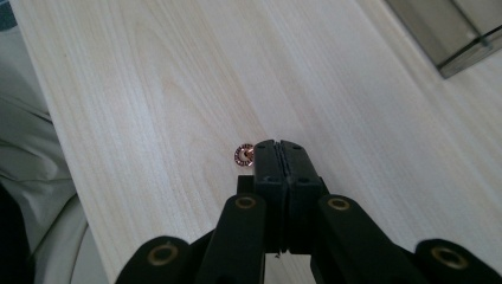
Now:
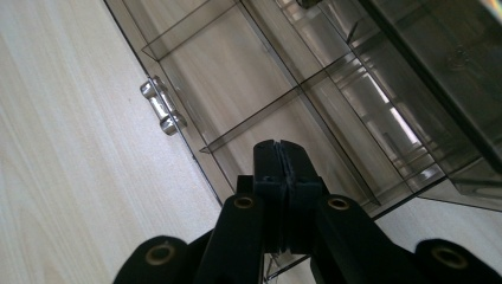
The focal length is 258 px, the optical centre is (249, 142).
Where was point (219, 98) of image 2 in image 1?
out of view
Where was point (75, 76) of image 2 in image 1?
out of view
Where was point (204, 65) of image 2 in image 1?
out of view
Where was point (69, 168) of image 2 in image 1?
out of view
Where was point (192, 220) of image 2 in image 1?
[344, 33]
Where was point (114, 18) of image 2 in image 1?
out of view
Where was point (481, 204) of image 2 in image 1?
out of view
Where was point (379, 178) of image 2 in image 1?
out of view
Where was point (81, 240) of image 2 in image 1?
[209, 55]
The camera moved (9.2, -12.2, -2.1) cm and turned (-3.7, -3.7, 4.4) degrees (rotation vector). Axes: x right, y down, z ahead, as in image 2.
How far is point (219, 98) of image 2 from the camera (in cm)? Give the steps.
Match in image 1: out of view, so can't triangulate
Depth ≈ 16.1 cm
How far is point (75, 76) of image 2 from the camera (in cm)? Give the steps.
Match in image 1: out of view, so can't triangulate
Depth ≈ 17.9 cm
